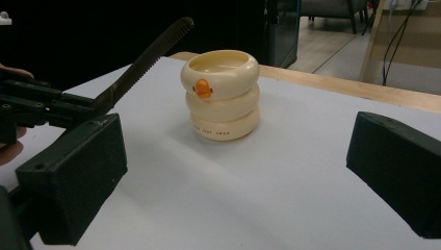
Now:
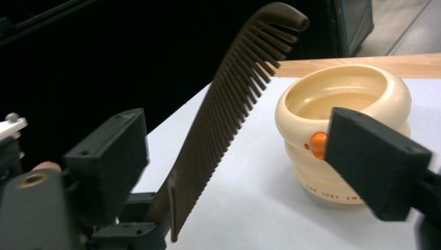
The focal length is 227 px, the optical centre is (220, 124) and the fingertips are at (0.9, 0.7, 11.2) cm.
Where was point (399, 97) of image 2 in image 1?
[249, 67]
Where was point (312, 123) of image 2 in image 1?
[199, 74]
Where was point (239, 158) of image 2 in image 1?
[154, 113]
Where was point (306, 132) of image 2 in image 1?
[195, 79]
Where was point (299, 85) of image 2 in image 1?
[200, 58]
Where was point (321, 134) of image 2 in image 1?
[203, 81]
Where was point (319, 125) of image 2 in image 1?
[203, 75]
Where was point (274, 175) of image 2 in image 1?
[176, 124]
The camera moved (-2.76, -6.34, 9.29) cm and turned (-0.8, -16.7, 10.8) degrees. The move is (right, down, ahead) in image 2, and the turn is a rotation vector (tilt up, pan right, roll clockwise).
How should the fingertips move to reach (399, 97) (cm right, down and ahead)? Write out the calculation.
Match in image 1: (249, 67)
Lens distortion: small
Without the rotation = (249, 67) rotated by (0.8, 16.7, -10.8) degrees = (308, 48)
Disparity in x = 308 - 399 = -91 px
Pixels from centre = 308 - 220 = 88 px
Depth = (focal length * move right - pixels from centre * move ahead) / disparity = (227 * (-2.76) - 88 * 9.29) / (-91) = (-626.52 - 817.52) / (-91) = -1444.04 / (-91) = 15.9 cm
Right of the camera: about 12.8 cm
Down from the camera: about -1.9 cm
From the fingertips = (right, down, depth) - fingertips = (12.8, -1.9, 15.9) - (0.9, 0.7, 11.2) = (11.9, -2.6, 4.7) cm
If I closed now, would that point be between the fingertips? no
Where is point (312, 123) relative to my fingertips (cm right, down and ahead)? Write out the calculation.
Match in image 1: (199, 74)
Lens distortion: small
Without the rotation = (199, 74) rotated by (0.8, 16.7, -10.8) degrees = (256, 69)
Disparity in x = 256 - 312 = -56 px
Pixels from centre = 256 - 220 = 36 px
Depth = (focal length * move right - pixels from centre * move ahead) / disparity = (227 * (-2.76) - 36 * 9.29) / (-56) = (-626.52 - 334.44) / (-56) = -960.96 / (-56) = 17.2 cm
Right of the camera = (x - centre x) * depth / focal length = (312 - 220) * 17.2 / 227 = 7.0 cm
Down from the camera = (y - centre y) * depth / focal length = (123 - 124) * 17.2 / 227 = -0.1 cm
From the fingertips = (right, down, depth) - fingertips = (7.0, -0.1, 17.2) - (0.9, 0.7, 11.2) = (6.1, -0.8, 6.0) cm
If I closed now, would that point be between the fingertips? no
